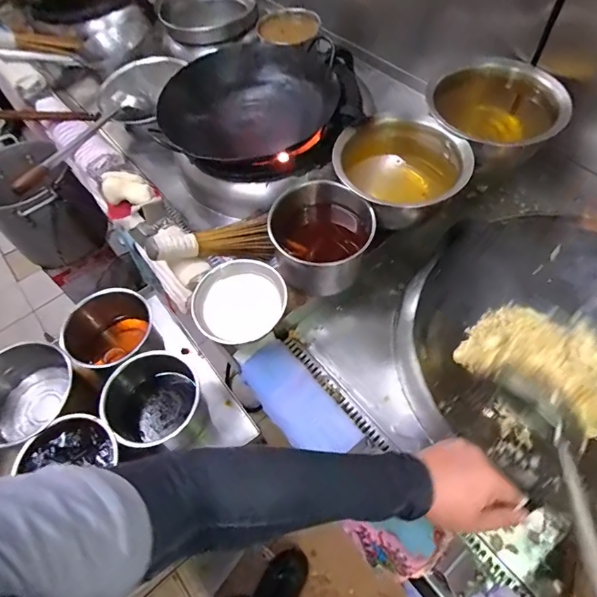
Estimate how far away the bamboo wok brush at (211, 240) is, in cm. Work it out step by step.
Edge pixels: (147, 255), (268, 235)
Real size across the line of sight: about 25.7 cm
Apparent size = sqrt((268 - 147)^2 + (255 - 235)^2) = 123 px
Focal length: about 410 px
Depth = focal length * real size / apparent size = 410 * 25.7 / 123 = 85.7 cm
